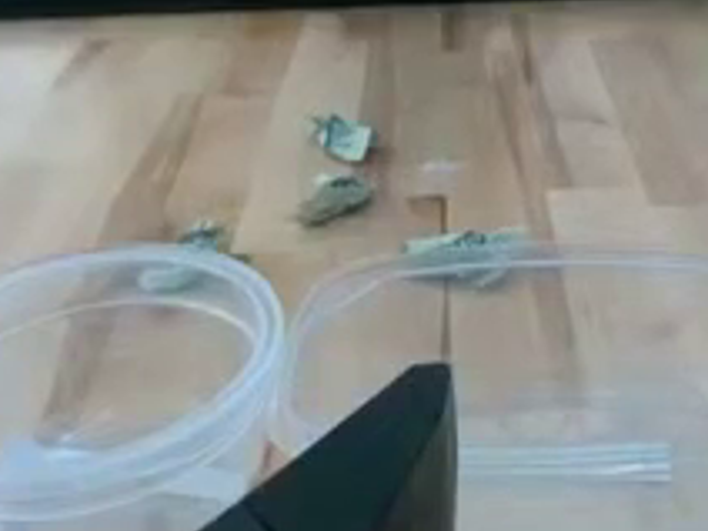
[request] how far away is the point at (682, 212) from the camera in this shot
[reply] Approximately 0.499 m
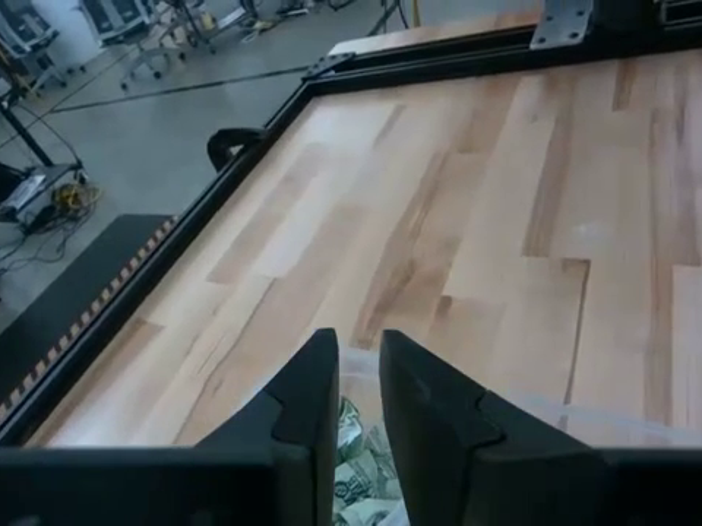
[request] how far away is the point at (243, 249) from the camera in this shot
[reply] Approximately 0.489 m
